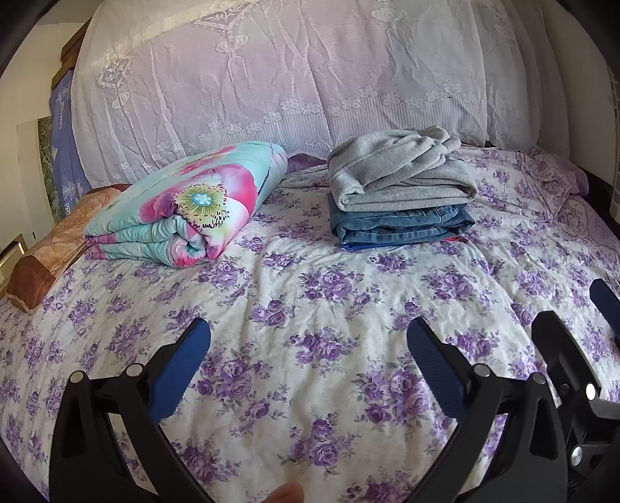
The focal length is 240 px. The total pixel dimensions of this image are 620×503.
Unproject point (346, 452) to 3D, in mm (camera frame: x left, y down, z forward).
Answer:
(-29, 149, 132)

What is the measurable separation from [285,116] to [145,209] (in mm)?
452

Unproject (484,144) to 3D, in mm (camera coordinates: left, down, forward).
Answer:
(-499, -311, 485)

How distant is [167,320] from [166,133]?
669 mm

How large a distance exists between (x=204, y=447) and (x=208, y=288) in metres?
0.201

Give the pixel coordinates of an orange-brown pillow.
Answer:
(50, 247)

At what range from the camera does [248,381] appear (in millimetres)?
194

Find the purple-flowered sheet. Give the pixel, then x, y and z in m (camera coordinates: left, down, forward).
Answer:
(310,309), at (-0.003, 0.063, 0.268)

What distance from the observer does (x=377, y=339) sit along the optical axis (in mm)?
221

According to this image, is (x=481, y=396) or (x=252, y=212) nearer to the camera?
(x=481, y=396)

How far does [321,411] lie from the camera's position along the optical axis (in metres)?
0.166

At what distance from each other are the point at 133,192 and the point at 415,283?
608 mm

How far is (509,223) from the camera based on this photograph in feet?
1.204

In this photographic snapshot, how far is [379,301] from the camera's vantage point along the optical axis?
263mm

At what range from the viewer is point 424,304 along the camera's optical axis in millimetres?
249

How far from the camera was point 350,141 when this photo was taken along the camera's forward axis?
350 millimetres

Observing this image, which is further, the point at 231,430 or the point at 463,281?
the point at 463,281

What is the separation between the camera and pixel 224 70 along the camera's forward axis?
498mm

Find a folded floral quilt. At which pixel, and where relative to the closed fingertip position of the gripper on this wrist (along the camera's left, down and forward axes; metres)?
[182,209], offset (0.182, -0.101, 0.179)

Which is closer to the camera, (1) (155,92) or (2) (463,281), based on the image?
(2) (463,281)
